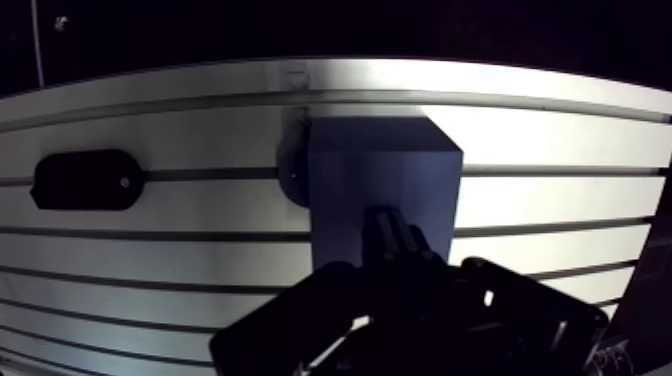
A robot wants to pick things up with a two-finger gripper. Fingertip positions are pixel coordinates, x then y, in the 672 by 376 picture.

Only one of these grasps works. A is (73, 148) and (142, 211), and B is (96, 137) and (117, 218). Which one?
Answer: B

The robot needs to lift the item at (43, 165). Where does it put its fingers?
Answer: [[71, 137], [92, 220]]

